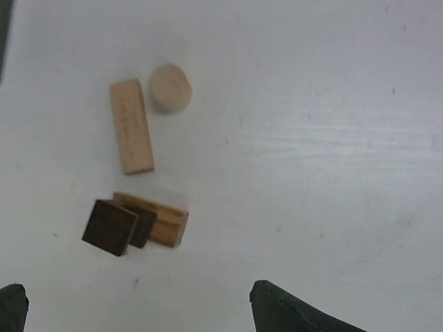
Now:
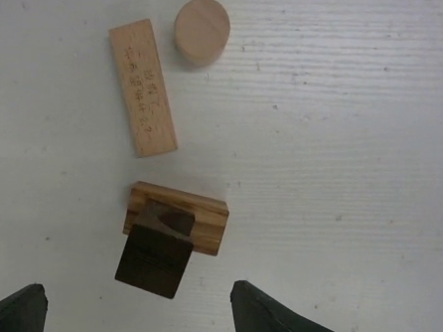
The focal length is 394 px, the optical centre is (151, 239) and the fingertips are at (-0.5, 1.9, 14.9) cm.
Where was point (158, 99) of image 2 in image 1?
[140, 132]
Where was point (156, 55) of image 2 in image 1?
[141, 102]
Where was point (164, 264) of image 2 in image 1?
[114, 229]
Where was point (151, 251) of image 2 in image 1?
[106, 219]
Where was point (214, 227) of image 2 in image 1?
[171, 224]
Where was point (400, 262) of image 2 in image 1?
[332, 270]
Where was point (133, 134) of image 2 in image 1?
[121, 157]
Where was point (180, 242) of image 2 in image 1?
[126, 213]
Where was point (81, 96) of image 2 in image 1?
[89, 131]
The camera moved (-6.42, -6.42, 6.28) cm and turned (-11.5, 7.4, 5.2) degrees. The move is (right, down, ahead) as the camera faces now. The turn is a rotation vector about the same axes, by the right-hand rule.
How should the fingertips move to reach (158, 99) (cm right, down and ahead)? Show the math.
Same point in image 1: (140, 132)
Lens distortion: small
Corrected for the turn = (140, 132) rotated by (11.5, -7.4, -5.2) degrees = (71, 43)
Shift in x = 71 - 158 = -87 px
Pixels from centre = 71 - 151 = -80 px
Depth = (focal length * move right - pixels from centre * move ahead) / shift = (394 * (-6.42) - (-80) * 6.28) / (-87) = (-2529.48 - (-502.4)) / (-87) = -2027.08 / (-87) = 23.3 cm
Right of the camera = (x - centre x) * depth / focal length = (158 - 151) * 23.3 / 394 = 0.4 cm
Down from the camera = (y - centre y) * depth / focal length = (99 - 239) * 23.3 / 394 = -8.3 cm
Offset = (right, down, depth) - fingertips = (0.4, -8.3, 23.3) - (-0.5, 1.9, 14.9) = (0.9, -10.2, 8.4) cm
Between the fingers? no
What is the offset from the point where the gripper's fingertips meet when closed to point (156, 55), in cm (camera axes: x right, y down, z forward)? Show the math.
Same point in image 1: (141, 102)
Lens distortion: small
Corrected for the turn = (141, 102) rotated by (11.5, -7.4, -5.2) degrees = (68, 7)
Shift in x = 68 - 156 = -88 px
Pixels from centre = 68 - 151 = -83 px
Depth = (focal length * move right - pixels from centre * move ahead) / shift = (394 * (-6.42) - (-83) * 6.28) / (-88) = (-2529.48 - (-521.24)) / (-88) = -2008.24 / (-88) = 22.8 cm
Right of the camera ~ 0.3 cm
Down from the camera ~ -10.8 cm
Offset = (right, down, depth) - fingertips = (0.3, -10.8, 22.8) - (-0.5, 1.9, 14.9) = (0.8, -12.7, 7.9) cm
Between the fingers? no
